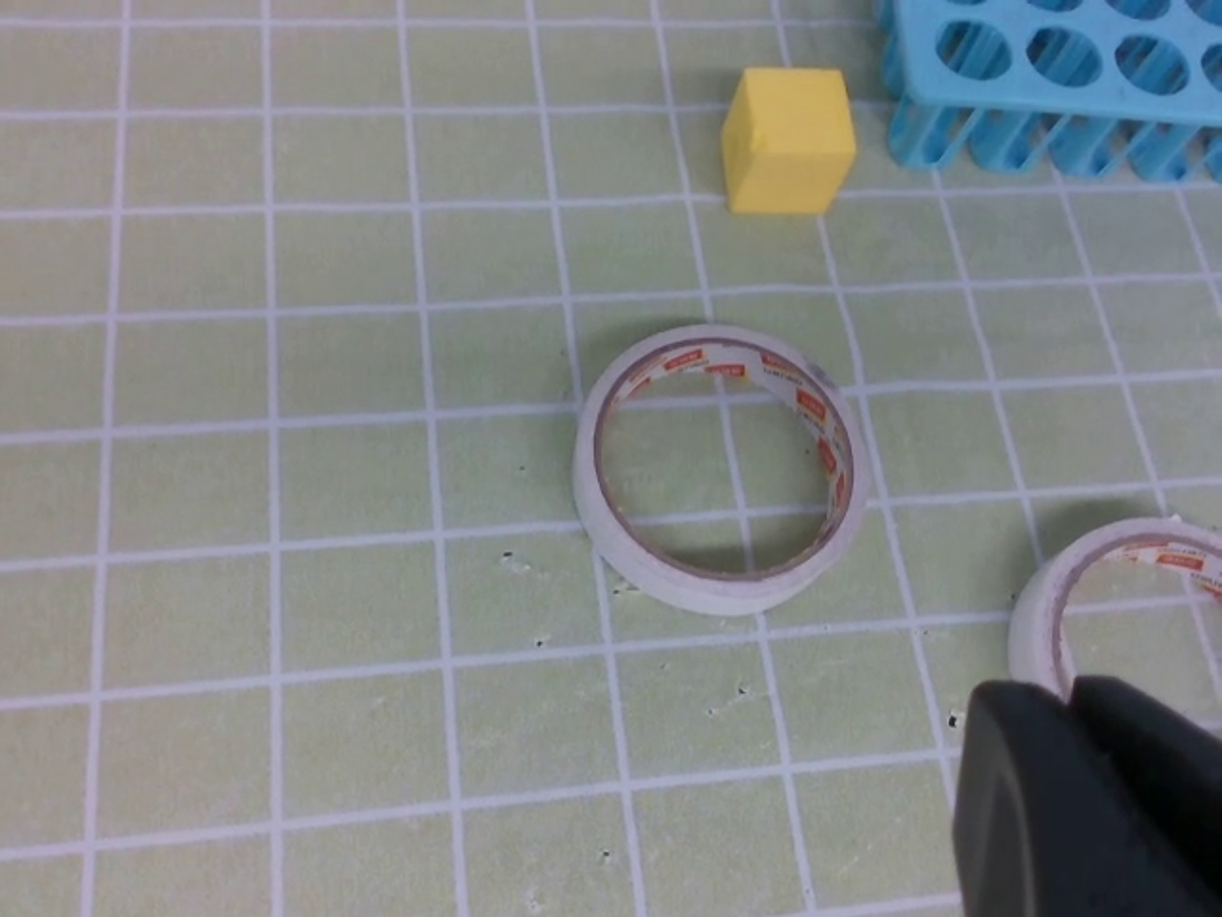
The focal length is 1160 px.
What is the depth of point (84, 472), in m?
0.383
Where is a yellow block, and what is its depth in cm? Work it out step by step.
Location: (787, 132)
Opposite edges: (788, 69), (788, 213)
Size in pixels = 213 - 69 = 144 px
True size ≈ 5.4 cm
Distance from the camera = focal length · true size / size in pixels = 1160 · 5.4 / 144 = 43.5 cm
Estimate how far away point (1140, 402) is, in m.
0.458
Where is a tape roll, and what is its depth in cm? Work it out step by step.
Location: (697, 348)
Opposite edges: (577, 442), (865, 499)
Size in pixels = √((865 - 577)² + (499 - 442)²) = 294 px
True size ≈ 10.1 cm
Distance from the camera = focal length · true size / size in pixels = 1160 · 10.1 / 294 = 39.9 cm
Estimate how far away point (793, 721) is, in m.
0.381
